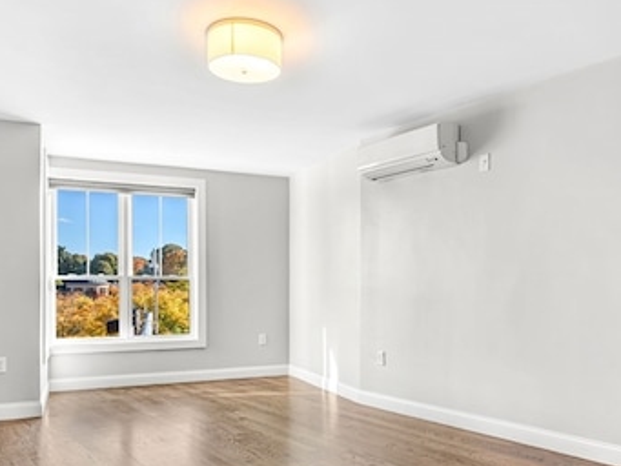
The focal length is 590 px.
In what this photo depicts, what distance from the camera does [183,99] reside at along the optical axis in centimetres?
420

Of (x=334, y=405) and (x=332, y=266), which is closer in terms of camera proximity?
(x=334, y=405)

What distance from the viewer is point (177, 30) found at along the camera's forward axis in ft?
10.2

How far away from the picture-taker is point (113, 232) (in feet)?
20.5

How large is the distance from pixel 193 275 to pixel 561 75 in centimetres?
424

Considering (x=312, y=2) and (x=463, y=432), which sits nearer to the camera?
(x=312, y=2)

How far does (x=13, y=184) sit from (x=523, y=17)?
383 cm

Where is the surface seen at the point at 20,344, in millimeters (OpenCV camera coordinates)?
(-2226, 876, 4641)

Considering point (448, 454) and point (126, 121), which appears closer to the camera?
point (448, 454)

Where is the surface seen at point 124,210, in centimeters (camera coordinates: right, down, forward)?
(-190, -21, 628)

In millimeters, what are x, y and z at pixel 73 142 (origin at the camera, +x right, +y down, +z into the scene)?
(-2072, -770, 5459)

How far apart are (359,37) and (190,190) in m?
3.74

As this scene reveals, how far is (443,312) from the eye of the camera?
431 cm

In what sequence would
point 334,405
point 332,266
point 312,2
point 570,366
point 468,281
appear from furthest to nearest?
point 332,266 > point 334,405 > point 468,281 > point 570,366 > point 312,2

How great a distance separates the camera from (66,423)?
4377mm

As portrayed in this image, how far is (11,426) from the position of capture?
14.0 ft

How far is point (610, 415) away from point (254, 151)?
3.81m

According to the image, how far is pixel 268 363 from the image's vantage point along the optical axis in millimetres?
6657

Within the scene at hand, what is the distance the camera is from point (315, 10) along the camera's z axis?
2.86 metres

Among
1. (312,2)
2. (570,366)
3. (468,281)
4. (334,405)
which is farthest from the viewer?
(334,405)

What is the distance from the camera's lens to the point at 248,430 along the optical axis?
13.3ft

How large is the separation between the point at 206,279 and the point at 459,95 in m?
3.49

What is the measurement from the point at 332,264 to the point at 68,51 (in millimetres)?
3178
